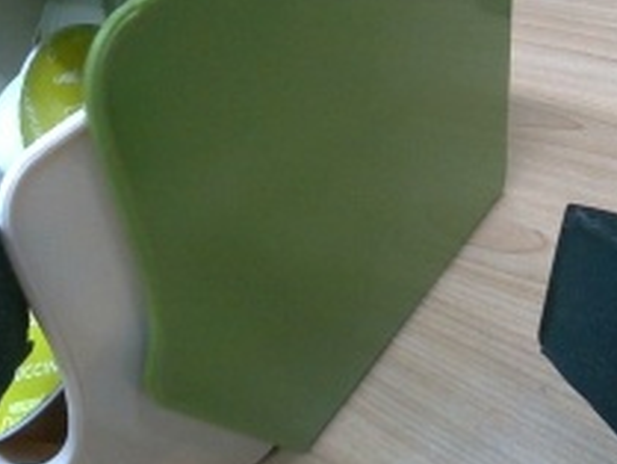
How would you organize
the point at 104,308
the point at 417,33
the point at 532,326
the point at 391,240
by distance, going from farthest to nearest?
the point at 532,326 > the point at 391,240 > the point at 417,33 > the point at 104,308

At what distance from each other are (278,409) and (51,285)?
8.1cm

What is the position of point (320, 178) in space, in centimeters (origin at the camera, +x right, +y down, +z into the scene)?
(0.2, -1.1, 13.6)

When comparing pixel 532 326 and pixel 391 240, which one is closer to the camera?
pixel 391 240

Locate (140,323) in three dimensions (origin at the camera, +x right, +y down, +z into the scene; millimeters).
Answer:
(-28, 15, 104)

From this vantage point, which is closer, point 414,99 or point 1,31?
point 414,99

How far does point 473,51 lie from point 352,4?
0.063 meters

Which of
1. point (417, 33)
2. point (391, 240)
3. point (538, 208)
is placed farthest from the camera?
point (538, 208)

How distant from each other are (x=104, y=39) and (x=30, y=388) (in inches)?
2.89

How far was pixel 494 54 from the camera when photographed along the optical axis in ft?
0.623

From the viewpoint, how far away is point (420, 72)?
0.517 ft

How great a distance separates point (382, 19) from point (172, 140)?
6.1 centimetres

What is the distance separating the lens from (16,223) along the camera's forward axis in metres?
0.077

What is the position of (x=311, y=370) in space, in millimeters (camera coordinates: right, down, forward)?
(0, 34, 160)

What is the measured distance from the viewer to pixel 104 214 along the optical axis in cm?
9.3

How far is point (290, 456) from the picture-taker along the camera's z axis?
0.173 m

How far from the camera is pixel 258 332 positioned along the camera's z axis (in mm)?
134

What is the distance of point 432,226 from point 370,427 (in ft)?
0.193

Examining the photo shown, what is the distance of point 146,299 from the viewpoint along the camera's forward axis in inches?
3.98

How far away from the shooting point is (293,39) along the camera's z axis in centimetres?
11.4

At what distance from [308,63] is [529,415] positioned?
0.109m

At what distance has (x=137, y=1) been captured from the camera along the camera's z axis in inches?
3.33

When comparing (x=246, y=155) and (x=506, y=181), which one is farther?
(x=506, y=181)
